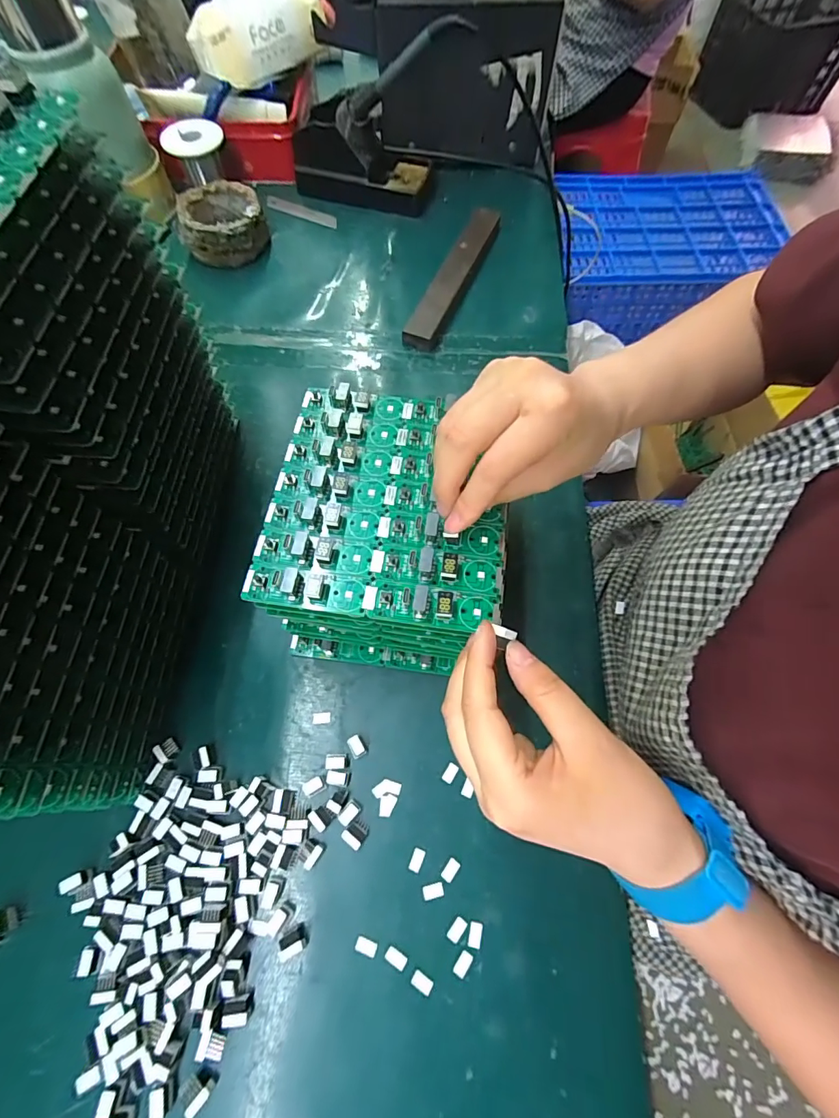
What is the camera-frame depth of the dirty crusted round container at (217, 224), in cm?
48.5
